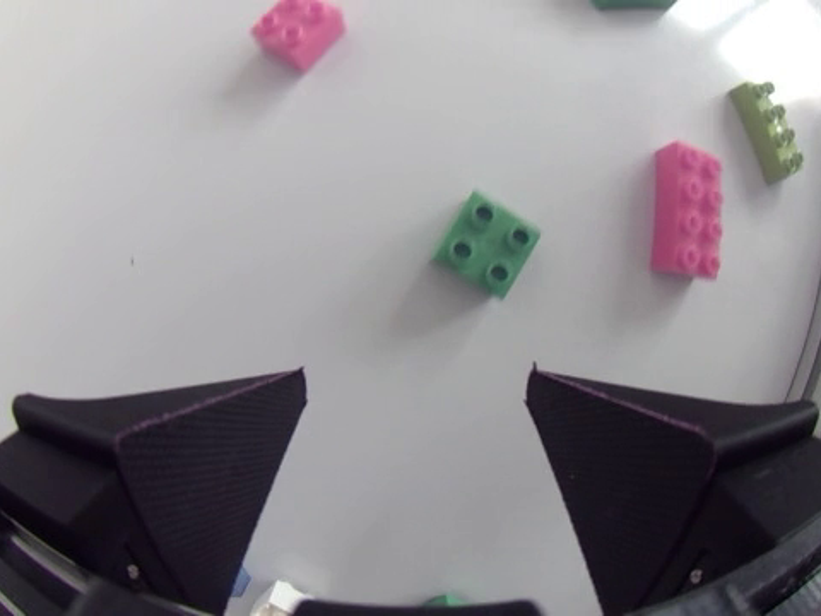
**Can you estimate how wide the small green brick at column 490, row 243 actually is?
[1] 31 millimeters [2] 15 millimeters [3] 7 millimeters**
[1]

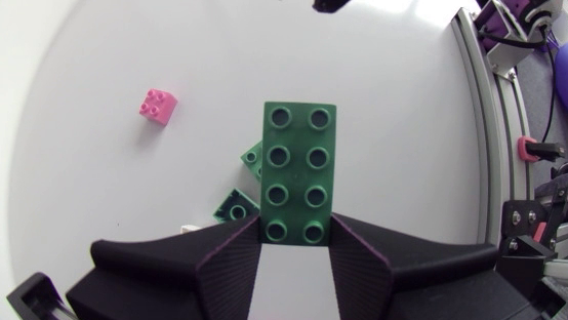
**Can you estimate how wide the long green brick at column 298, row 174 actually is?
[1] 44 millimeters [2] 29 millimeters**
[2]

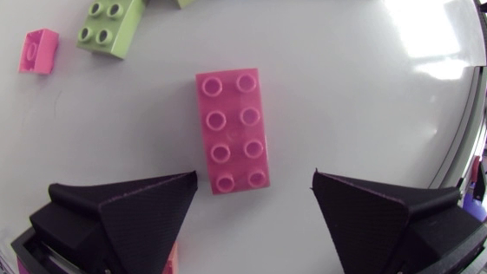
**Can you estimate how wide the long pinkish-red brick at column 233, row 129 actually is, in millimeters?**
30 millimeters.

